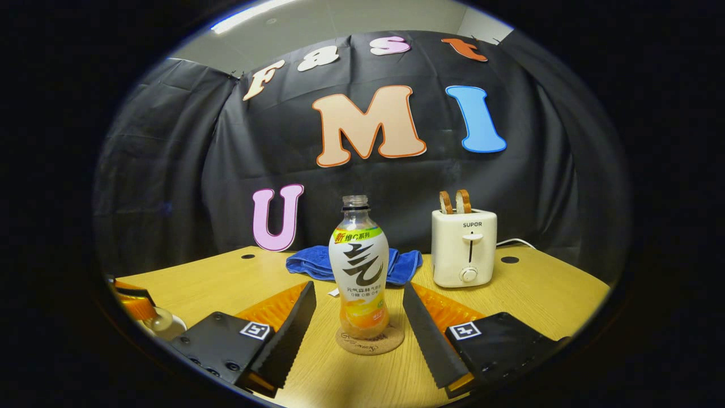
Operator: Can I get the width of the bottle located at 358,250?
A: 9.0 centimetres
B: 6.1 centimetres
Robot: B
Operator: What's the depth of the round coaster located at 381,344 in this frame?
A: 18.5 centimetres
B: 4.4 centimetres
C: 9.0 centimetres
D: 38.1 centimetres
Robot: A
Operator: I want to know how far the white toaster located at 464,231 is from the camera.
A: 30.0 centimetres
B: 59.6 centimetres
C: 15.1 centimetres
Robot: A
